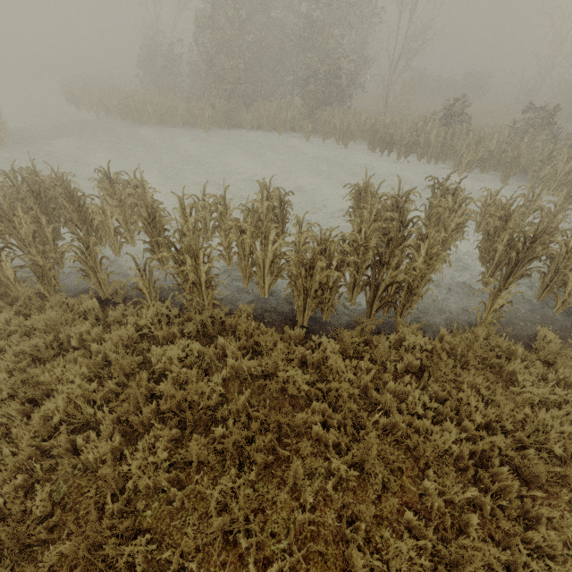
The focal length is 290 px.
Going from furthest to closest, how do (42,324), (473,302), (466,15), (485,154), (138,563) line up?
1. (466,15)
2. (485,154)
3. (473,302)
4. (42,324)
5. (138,563)

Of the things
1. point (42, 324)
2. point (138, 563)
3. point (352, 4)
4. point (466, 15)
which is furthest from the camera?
point (466, 15)

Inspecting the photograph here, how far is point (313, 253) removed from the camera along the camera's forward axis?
16.3 feet

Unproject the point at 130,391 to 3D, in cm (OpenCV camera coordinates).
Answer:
(-219, 148, 402)

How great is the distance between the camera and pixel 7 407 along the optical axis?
408 cm

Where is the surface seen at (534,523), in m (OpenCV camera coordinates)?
(2.92, 2.80, 3.37)

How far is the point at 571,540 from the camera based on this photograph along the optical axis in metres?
3.31

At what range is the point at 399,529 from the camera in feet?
11.0

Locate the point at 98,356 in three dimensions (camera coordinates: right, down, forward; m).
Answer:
(-3.15, 1.18, 4.82)

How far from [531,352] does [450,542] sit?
392cm

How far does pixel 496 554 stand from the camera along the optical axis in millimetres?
2932

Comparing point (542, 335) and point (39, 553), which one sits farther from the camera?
point (542, 335)

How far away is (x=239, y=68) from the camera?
20188 millimetres

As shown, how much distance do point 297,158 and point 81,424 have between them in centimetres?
1531

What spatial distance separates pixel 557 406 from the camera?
461 centimetres

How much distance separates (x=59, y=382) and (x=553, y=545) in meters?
6.67

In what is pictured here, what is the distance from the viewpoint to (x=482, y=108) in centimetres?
2950

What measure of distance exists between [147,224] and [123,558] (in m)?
5.82

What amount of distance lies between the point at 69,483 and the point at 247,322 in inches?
129

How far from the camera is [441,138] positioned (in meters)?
15.7

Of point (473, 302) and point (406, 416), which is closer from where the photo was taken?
point (406, 416)

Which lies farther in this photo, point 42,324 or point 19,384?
point 42,324
